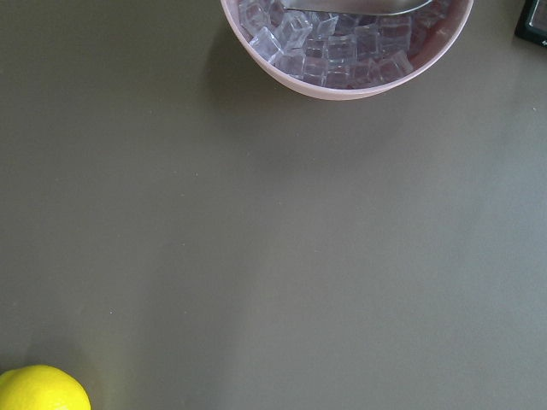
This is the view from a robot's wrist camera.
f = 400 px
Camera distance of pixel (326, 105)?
39.0 centimetres

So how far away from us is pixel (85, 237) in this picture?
38.4 centimetres

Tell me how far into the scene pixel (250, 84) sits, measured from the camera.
39.2 centimetres

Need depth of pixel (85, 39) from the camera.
39.8 centimetres

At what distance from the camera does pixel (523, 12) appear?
38.8 centimetres

